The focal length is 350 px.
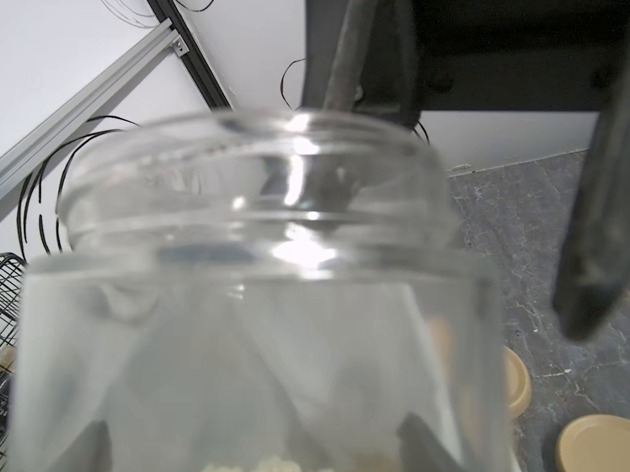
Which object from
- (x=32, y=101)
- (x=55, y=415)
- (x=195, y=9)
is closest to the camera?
(x=55, y=415)

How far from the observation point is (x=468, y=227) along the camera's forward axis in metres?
0.583

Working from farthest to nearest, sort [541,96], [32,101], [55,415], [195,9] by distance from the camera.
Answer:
[195,9], [32,101], [541,96], [55,415]

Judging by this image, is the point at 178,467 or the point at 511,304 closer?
the point at 178,467

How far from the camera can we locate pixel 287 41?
2.017ft

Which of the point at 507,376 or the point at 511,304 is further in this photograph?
the point at 511,304

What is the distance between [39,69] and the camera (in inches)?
15.68

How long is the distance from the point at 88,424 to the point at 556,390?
46.7cm

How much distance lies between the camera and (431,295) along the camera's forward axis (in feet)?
0.254

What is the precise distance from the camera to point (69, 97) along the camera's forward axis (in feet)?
1.409

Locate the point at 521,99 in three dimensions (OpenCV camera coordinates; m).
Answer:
(0.060, -0.038, 0.116)

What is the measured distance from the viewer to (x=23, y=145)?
34.6 cm

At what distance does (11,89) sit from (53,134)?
0.069 meters

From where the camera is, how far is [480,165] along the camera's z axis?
71.8cm

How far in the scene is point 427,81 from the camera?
12.2 cm

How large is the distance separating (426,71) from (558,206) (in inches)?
20.60

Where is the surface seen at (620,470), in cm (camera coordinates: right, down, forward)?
(24.8, 18.2, 33.5)

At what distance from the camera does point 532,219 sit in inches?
21.72

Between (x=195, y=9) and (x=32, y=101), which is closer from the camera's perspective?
(x=32, y=101)

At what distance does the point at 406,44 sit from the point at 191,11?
0.653 metres

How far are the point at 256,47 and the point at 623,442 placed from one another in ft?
2.222

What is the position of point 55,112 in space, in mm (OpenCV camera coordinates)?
(-328, -148, 388)
